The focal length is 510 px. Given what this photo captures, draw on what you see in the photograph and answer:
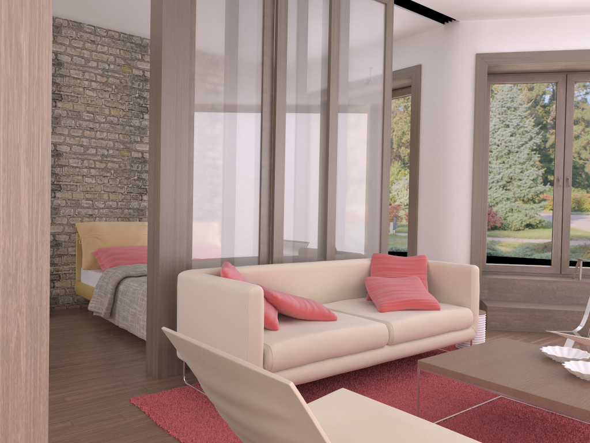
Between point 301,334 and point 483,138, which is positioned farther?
point 483,138

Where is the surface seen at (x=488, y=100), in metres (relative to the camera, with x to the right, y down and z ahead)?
(2.21, -1.37, 5.81)

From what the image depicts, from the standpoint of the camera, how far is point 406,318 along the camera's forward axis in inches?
138

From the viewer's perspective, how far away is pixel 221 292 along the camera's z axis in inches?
114

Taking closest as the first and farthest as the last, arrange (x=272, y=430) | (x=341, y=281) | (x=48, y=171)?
(x=48, y=171) → (x=272, y=430) → (x=341, y=281)

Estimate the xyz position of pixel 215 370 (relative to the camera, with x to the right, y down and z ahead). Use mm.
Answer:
(-227, 421, 1451)

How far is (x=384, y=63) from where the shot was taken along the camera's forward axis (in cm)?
482

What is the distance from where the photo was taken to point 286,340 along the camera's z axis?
285cm

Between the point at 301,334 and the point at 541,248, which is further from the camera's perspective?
the point at 541,248

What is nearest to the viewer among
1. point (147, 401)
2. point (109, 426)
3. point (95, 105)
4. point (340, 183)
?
point (109, 426)

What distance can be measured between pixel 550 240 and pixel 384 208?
2217 millimetres

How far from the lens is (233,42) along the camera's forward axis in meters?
3.88

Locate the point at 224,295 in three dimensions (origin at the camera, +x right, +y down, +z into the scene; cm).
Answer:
(-39, 42, 288)

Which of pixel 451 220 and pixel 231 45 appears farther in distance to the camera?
pixel 451 220

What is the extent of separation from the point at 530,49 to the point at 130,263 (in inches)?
190

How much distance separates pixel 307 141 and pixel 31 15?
387 cm

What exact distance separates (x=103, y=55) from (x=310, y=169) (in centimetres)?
322

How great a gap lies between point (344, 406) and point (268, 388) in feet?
3.08

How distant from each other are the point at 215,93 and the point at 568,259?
14.2ft

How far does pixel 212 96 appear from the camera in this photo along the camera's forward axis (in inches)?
149

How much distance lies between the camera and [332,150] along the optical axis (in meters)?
4.42

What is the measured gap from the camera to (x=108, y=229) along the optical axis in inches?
230

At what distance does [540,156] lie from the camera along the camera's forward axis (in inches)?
226
